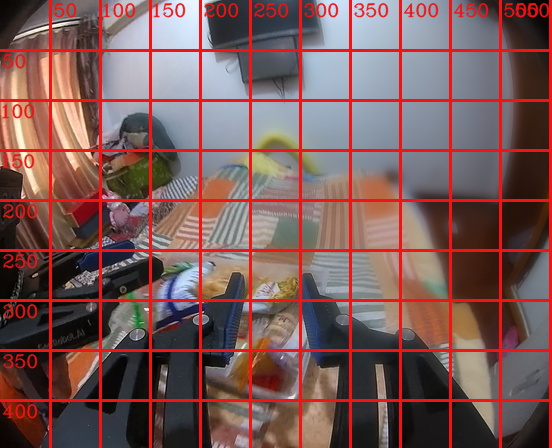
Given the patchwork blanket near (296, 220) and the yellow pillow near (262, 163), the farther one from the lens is the yellow pillow.
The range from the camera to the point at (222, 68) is 117.7 cm.
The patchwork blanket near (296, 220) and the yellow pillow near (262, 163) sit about 37.6 cm from each other.
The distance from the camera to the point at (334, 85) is 112.8 cm.
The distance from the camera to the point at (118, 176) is 134.1 cm.
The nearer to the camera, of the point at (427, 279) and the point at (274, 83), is the point at (427, 279).
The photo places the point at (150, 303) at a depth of 23.8 cm.
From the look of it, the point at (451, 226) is 113.7 cm from the camera.
